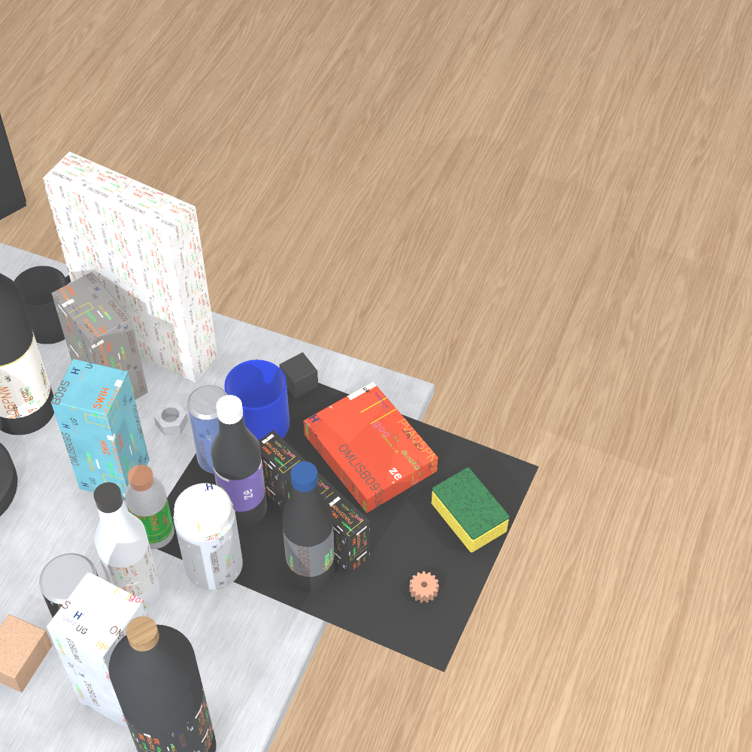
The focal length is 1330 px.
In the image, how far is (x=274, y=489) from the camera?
1710mm

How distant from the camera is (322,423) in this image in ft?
5.806

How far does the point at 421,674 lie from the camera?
2.294 metres

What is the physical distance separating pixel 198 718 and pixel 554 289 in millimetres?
1598

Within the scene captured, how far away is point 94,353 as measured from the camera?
1.711 meters

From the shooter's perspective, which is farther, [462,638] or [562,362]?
[562,362]

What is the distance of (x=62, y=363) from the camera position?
73.73 inches

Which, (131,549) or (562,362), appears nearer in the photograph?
(131,549)

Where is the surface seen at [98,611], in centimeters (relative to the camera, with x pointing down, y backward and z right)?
(25.1, -142.3, -29.6)

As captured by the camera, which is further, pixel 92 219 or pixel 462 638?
pixel 462 638

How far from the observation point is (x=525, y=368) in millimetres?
2685

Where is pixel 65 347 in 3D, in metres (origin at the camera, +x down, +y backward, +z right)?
(-0.040, -1.889, -0.441)

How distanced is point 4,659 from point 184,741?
0.898ft

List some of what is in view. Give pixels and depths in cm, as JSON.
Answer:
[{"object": "bottle", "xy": [238, 462], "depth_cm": 160.0}]

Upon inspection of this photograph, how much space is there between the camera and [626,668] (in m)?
2.303

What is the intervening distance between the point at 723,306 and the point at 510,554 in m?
0.759

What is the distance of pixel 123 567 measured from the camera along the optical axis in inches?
61.19

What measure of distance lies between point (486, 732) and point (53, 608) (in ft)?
3.114
